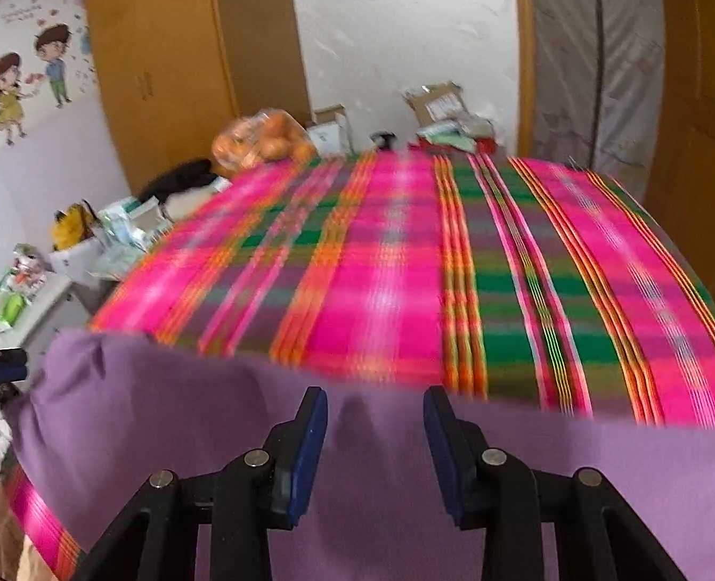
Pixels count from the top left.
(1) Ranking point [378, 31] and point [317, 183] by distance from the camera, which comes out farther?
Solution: It would be point [378, 31].
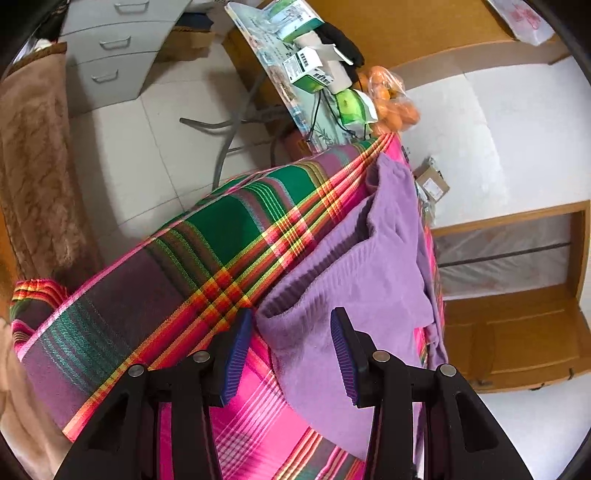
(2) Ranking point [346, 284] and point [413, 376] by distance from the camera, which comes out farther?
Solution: It would be point [346, 284].
